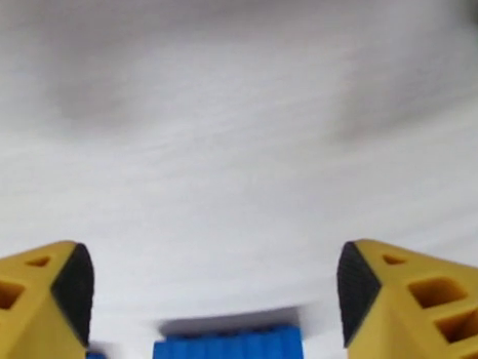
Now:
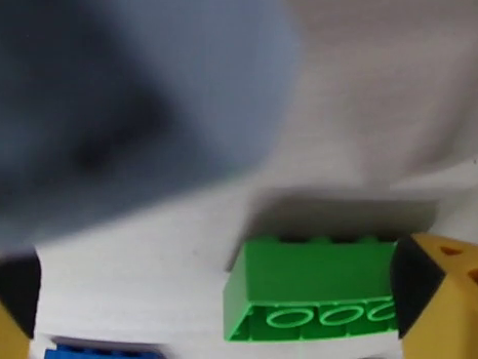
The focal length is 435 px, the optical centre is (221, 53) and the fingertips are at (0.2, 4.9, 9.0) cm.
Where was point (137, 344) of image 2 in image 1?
[268, 312]
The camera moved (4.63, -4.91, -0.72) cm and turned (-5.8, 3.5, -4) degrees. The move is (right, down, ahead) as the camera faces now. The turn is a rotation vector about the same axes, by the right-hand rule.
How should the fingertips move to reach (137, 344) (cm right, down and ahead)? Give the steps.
Match in image 1: (268, 312)
Lens distortion: too large to triangulate
Estimated depth ≈ 16.5 cm
Right of the camera ≈ -4.0 cm
Down from the camera ≈ 13.8 cm
From the fingertips = (right, down, depth) − fingertips = (-4.0, 13.8, 16.5) − (0.2, 4.9, 9.0) = (-4.2, 8.9, 7.5) cm
Between the fingers? no
